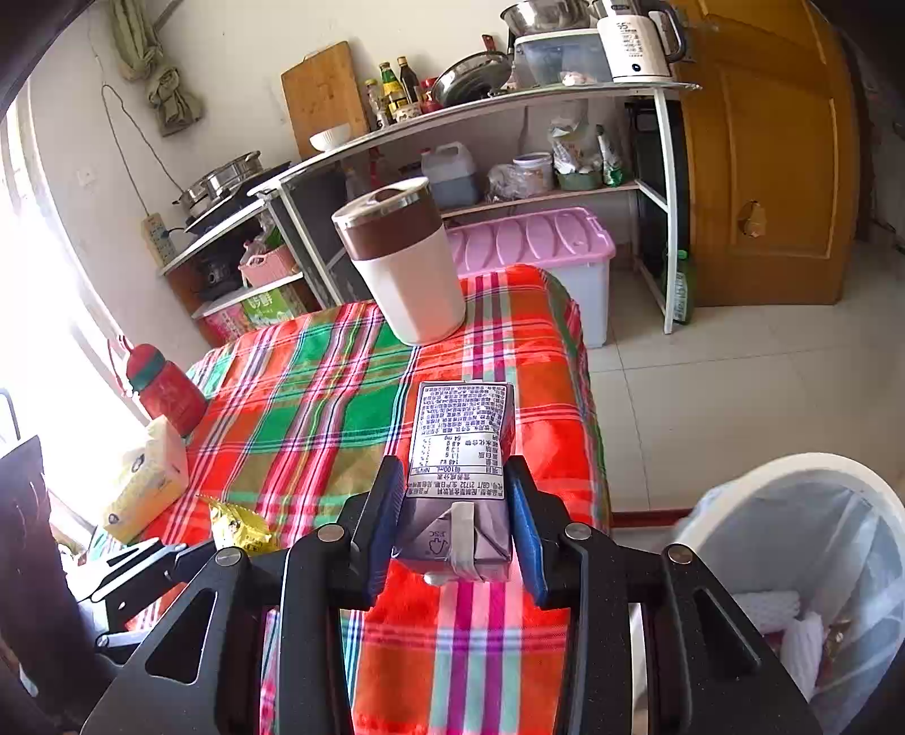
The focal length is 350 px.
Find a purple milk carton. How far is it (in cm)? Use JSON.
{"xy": [453, 517], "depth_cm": 9.8}
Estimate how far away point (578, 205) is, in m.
1.037
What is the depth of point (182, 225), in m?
1.052
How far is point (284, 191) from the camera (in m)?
0.788
